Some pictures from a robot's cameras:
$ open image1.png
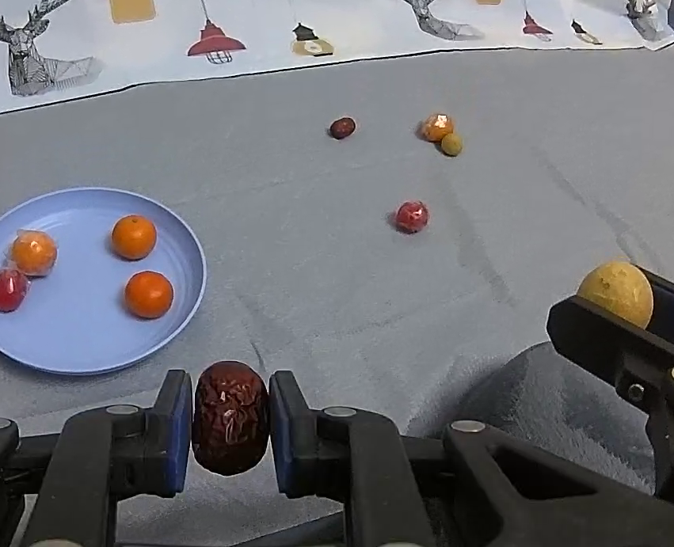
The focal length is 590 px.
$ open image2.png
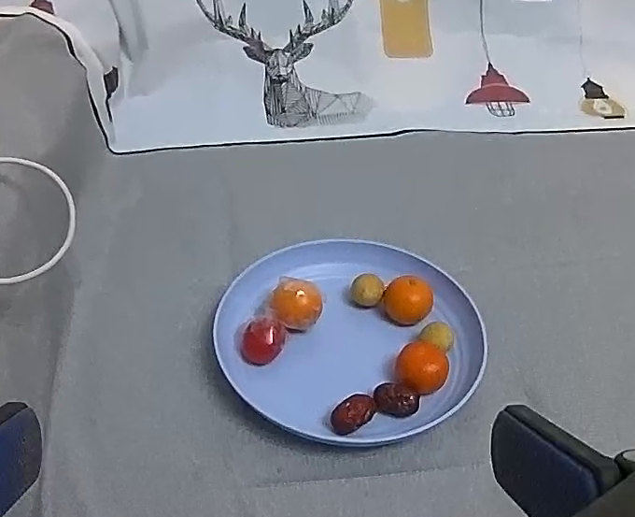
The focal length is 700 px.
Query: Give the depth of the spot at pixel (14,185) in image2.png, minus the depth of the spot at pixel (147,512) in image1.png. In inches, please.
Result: 3.3 in
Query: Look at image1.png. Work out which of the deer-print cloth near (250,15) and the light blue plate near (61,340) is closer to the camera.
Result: the light blue plate
